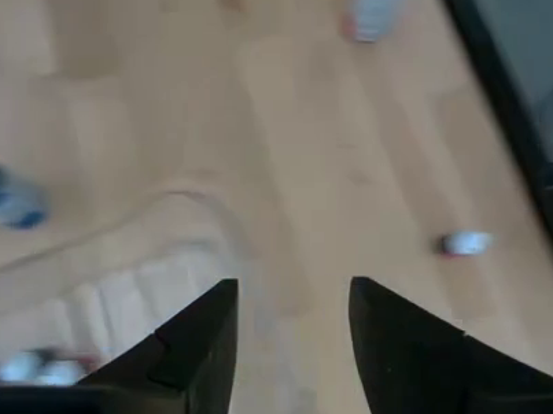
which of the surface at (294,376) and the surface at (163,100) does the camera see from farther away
surface at (163,100)
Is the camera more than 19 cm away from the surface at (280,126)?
Yes
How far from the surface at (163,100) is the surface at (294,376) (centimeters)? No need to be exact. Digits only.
24
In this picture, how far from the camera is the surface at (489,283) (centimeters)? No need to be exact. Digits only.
34
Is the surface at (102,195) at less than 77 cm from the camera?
Yes
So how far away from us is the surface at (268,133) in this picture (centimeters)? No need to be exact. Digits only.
36
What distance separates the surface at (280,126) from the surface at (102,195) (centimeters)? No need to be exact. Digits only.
15
